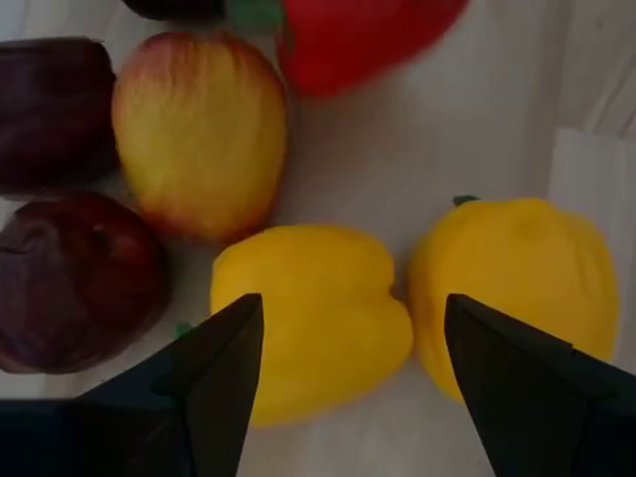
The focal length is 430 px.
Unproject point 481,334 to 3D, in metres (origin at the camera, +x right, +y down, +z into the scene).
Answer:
(0.033, 0.019, 0.086)

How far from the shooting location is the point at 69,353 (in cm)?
15.9

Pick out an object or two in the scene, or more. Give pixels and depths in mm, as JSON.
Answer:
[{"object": "yellow pepper", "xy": [306, 316], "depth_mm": 149}]

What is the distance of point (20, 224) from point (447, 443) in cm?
20.7

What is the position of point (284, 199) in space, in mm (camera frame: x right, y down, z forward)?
(-17, -20, 223)

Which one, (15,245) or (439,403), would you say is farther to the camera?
(439,403)

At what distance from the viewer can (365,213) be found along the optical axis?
22.0 centimetres

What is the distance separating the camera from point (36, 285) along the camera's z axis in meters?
0.152

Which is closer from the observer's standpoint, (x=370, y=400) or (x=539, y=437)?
(x=539, y=437)

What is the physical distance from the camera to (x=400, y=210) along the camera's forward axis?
0.219 m

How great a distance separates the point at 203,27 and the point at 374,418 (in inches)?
8.82

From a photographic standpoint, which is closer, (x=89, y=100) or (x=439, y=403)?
(x=89, y=100)

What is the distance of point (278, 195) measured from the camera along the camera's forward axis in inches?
8.80

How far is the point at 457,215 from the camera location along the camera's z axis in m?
0.173

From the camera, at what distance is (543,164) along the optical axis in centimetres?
21.9

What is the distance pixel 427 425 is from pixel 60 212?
7.32 inches

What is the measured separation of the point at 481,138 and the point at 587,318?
10.8 centimetres

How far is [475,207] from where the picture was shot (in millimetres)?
171
